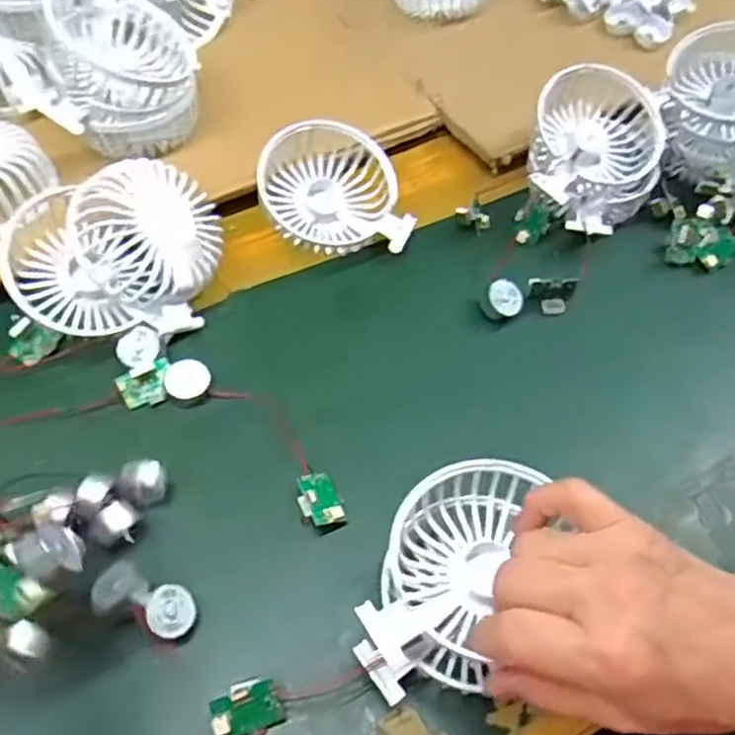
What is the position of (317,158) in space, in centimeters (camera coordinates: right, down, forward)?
(-3.4, -14.5, 48.5)

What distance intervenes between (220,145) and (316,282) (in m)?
0.151

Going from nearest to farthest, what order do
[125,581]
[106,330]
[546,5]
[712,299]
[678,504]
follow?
[125,581] → [678,504] → [106,330] → [712,299] → [546,5]

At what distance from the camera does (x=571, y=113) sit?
1.621 ft

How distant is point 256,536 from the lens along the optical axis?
15.83 inches

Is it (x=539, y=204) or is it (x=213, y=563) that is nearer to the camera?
(x=213, y=563)

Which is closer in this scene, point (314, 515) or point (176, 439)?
point (314, 515)

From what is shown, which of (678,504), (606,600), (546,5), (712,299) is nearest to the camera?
(606,600)

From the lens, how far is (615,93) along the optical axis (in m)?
0.492

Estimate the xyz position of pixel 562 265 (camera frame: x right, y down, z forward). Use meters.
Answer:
(0.135, -0.071, 0.475)

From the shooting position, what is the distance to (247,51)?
0.580m

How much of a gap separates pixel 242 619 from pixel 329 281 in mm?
218

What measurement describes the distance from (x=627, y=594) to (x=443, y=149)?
0.383 meters

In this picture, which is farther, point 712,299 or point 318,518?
point 712,299

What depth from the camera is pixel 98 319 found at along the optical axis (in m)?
0.424

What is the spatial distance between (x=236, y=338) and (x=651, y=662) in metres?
0.306

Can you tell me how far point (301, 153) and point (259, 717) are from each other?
0.350 m

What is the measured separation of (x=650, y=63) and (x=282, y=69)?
11.91 inches

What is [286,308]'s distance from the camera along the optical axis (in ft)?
1.502

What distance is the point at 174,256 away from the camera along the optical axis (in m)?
0.407

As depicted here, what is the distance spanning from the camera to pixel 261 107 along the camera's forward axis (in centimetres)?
55.0

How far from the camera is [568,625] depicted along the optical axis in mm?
240

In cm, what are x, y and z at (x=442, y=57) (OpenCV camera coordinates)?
(6.0, -24.7, 55.6)
